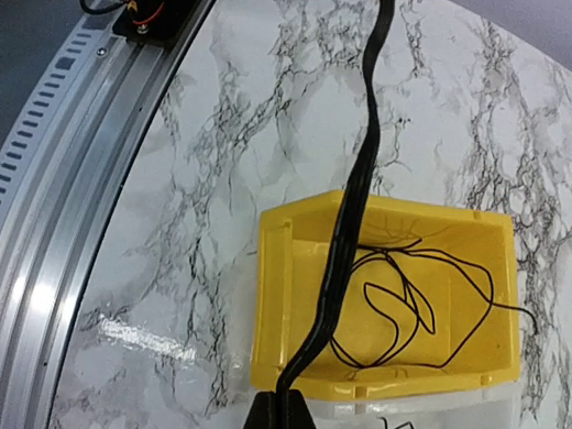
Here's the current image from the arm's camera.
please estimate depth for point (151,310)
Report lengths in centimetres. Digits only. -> 25.6
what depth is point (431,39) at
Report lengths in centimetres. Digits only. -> 40.5
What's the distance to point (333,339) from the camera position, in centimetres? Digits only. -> 26.9
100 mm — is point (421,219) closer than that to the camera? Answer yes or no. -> No
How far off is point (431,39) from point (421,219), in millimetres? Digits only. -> 288
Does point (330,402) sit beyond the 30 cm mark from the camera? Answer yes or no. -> No
